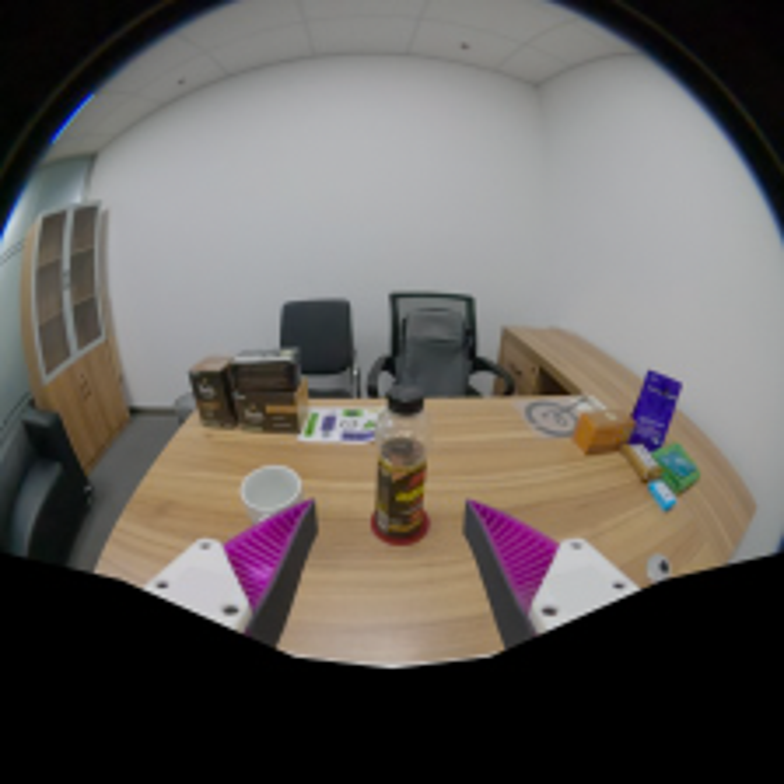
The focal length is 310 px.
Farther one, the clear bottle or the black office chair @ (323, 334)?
the black office chair

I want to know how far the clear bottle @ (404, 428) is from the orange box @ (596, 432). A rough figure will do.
about 49cm

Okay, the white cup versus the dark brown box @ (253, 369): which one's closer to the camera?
the white cup

